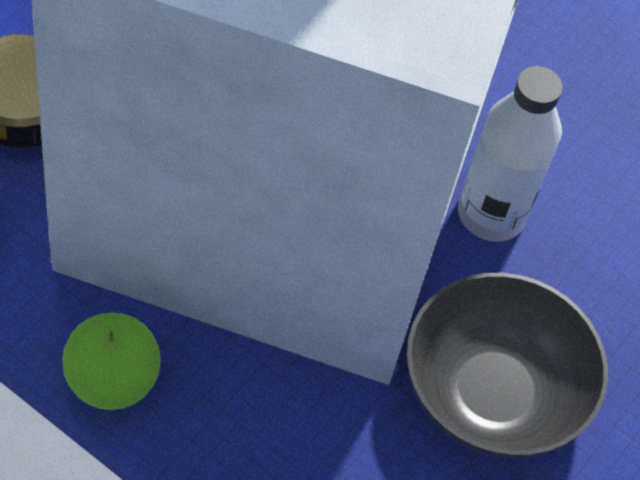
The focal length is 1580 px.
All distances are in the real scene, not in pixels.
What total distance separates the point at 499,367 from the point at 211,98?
334mm

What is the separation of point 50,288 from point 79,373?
0.340ft

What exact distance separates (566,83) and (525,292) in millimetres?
222

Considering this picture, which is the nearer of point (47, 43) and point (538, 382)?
point (47, 43)

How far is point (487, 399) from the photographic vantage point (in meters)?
1.090

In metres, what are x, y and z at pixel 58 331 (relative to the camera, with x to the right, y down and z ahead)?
(-0.180, 0.063, 1.086)

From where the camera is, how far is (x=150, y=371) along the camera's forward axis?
103.0 centimetres

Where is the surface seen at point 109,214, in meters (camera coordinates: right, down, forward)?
(-0.137, -0.017, 1.023)

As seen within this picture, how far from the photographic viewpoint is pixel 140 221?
1.018 meters

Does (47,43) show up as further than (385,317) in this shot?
No

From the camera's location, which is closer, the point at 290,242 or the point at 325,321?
the point at 290,242

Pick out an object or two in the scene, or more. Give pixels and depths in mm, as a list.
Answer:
- bowl (506, 365): 1105 mm

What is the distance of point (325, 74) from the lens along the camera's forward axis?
83.4cm

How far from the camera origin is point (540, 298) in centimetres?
110.3

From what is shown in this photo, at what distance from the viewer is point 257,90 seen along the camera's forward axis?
86.4 centimetres

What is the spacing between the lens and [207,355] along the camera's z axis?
1089mm

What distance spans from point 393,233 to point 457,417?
196 mm

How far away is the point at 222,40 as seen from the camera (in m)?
0.838
